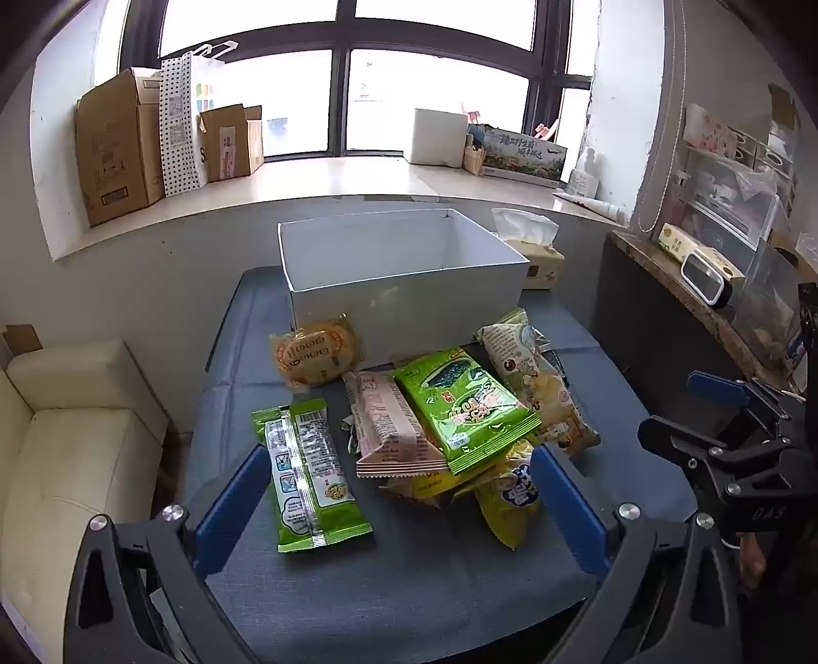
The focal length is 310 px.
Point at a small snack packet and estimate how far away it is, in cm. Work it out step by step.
Pixel: (311, 356)
Endpoints: (276, 366), (358, 342)
Apparent size = √((358 - 276)² + (366 - 342)²) = 85 px
True size ≈ 8.7 cm
Distance from the camera = focal length × true size / apparent size = 310 × 8.7 / 85 = 31.7 cm
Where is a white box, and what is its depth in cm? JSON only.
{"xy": [418, 280], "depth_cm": 31.3}
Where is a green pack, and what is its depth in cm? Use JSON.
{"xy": [319, 513], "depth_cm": 22.6}
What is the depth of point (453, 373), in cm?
29.6
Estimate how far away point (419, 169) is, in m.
0.735
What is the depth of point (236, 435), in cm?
28.4
